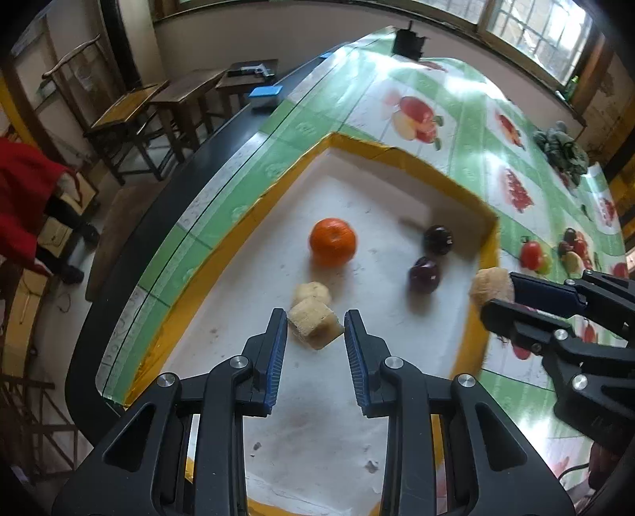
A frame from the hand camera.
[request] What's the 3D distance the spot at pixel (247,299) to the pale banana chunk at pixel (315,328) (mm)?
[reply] 82 mm
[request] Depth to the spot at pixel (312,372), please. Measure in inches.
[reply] 6.3 in
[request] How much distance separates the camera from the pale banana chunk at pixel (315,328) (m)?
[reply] 0.112 m
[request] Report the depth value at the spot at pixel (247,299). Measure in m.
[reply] 0.177 m
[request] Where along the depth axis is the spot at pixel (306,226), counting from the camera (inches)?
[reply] 8.1 in
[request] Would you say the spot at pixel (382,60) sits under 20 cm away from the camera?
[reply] no
